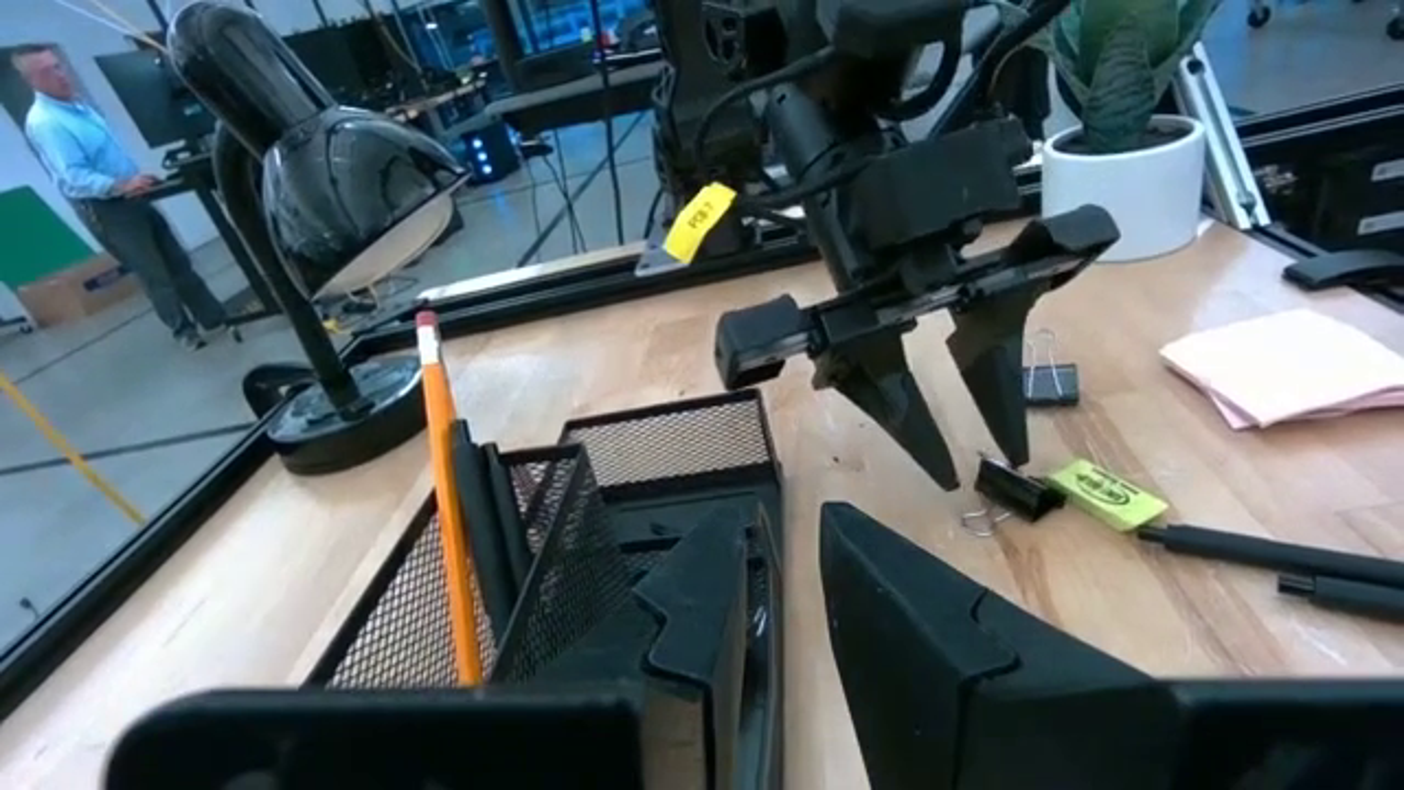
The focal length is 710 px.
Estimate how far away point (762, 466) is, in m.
0.36
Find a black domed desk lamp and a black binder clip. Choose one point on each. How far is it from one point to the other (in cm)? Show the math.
Black domed desk lamp: pixel (338, 183), depth: about 40.3 cm
Black binder clip: pixel (1012, 490), depth: about 30.9 cm
Gap in the image plane: about 38.1 cm
Depth gap = 40.3 - 30.9 = 9.4 cm
Distance = sqrt(gap in the image plane^2 + depth gap^2) = sqrt(38.1^2 + 9.4^2) = 39.2 cm
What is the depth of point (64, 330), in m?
5.21
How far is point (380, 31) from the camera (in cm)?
438.5
